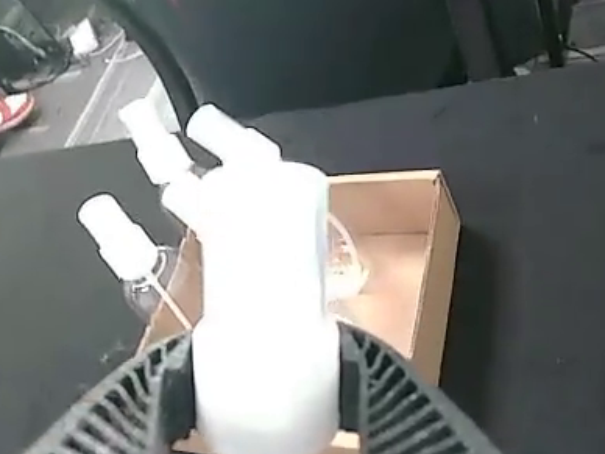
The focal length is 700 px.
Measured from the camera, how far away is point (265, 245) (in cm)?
11.3

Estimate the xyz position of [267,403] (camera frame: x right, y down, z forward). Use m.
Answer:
(-0.006, 0.029, 0.115)

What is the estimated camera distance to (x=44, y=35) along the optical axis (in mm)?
2104

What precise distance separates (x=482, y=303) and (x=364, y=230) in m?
0.084

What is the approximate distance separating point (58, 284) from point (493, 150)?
32.2 cm

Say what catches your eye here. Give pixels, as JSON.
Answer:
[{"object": "cardboard box", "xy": [426, 253]}]

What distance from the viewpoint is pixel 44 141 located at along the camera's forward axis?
185.2cm

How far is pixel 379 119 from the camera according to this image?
18.59 inches

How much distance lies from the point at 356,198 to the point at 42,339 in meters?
0.252

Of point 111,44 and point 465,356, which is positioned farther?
point 111,44

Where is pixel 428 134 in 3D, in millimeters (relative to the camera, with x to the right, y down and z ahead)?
(80, -58, 446)

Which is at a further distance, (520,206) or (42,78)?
(42,78)

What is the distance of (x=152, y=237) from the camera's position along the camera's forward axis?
1.661ft

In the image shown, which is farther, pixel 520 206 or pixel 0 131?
pixel 0 131

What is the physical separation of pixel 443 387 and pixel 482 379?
0.019m

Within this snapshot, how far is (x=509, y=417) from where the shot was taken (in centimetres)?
32.6

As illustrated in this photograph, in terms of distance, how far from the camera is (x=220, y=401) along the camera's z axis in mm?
117

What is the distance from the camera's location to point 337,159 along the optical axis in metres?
0.469
